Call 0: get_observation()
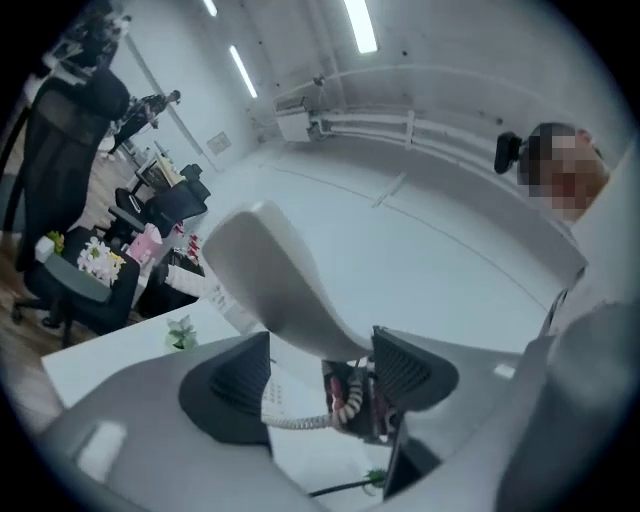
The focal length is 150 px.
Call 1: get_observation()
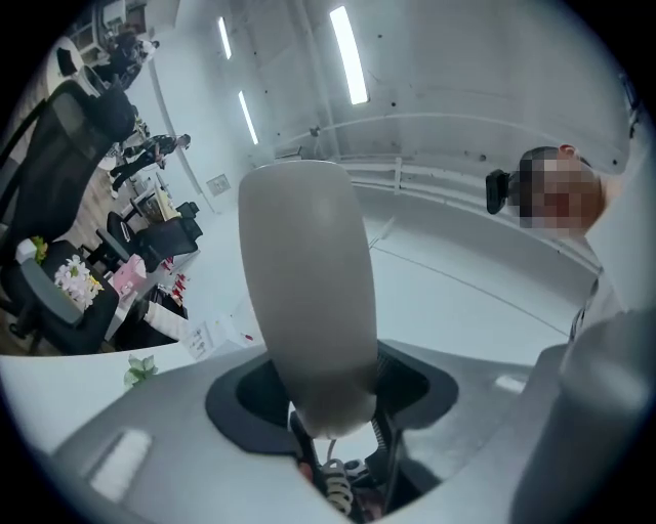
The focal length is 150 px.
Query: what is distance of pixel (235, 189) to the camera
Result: About 3.83 m
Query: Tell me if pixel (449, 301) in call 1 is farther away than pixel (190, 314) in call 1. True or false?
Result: False
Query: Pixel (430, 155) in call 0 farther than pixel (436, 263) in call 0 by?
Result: About 0.73 m
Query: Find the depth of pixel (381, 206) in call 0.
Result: About 1.32 m
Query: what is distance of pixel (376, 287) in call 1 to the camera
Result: About 1.11 m
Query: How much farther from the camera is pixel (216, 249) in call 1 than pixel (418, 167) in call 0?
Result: 0.59 m
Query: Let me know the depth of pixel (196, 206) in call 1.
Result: About 3.05 m
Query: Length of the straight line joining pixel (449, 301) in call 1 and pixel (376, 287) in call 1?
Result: About 0.53 m
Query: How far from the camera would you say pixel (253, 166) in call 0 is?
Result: About 2.83 m
